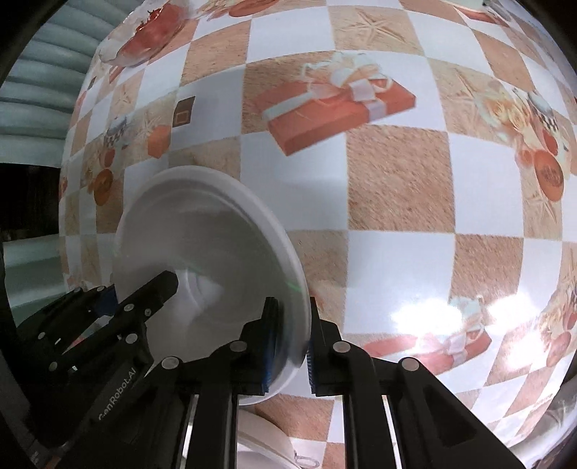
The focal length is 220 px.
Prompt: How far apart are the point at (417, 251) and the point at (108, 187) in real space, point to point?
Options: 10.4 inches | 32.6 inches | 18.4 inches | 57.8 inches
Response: 10.4 inches

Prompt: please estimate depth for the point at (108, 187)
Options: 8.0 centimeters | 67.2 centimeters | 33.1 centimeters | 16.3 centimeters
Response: 16.3 centimeters

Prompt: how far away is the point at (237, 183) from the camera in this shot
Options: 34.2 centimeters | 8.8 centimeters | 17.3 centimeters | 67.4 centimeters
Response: 8.8 centimeters

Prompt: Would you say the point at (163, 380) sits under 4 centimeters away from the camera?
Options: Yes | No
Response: No

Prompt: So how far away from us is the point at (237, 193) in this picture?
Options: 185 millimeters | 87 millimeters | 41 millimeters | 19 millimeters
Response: 87 millimeters

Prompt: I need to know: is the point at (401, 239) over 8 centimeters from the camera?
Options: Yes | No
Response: Yes

